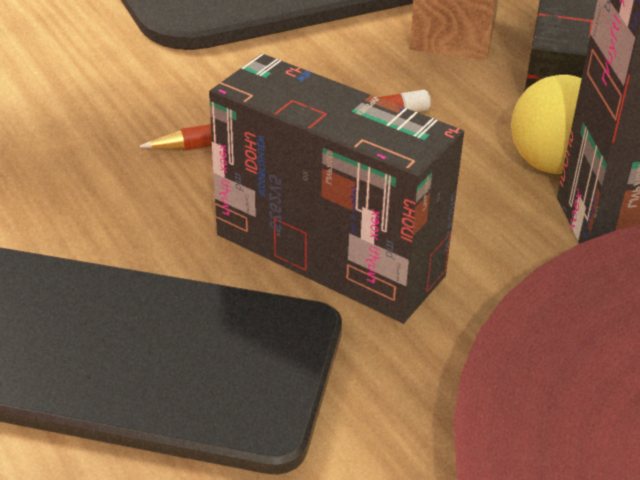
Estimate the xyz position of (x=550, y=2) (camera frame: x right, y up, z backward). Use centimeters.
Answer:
(10.6, 10.9, -49.9)

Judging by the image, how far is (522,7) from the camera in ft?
1.82

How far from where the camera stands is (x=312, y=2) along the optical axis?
1.750ft

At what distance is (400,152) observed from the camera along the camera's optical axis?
346 mm

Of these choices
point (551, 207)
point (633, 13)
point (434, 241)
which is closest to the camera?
point (633, 13)

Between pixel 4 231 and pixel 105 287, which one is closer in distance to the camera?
pixel 105 287

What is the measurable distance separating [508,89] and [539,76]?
22 mm

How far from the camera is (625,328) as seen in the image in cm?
36.7

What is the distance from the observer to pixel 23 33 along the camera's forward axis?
525mm

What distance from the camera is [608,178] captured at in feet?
1.26

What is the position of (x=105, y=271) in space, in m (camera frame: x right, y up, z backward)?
(-0.076, -0.011, -0.387)

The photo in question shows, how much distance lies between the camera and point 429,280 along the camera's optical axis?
38.5cm

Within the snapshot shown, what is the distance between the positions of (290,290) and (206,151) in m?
0.09

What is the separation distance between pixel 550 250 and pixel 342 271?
8.5 centimetres

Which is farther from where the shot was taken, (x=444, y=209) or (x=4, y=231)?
(x=4, y=231)

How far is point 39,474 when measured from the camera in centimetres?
33.0

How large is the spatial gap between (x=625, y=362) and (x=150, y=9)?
0.29 meters
